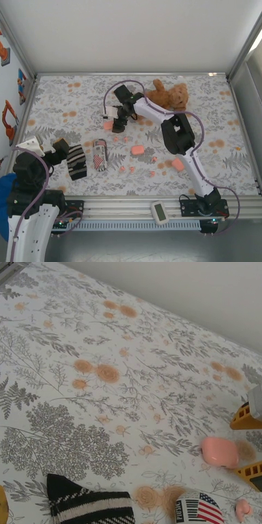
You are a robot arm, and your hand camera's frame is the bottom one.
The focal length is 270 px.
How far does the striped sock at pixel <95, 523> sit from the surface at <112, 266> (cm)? 58.3 centimetres
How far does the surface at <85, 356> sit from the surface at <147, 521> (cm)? 27.1 centimetres
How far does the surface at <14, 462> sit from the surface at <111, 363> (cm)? 22.7 centimetres
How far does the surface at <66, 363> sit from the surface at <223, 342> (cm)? 40.5 centimetres
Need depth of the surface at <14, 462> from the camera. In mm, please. 303 millimetres
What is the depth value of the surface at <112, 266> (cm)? 65.8 centimetres
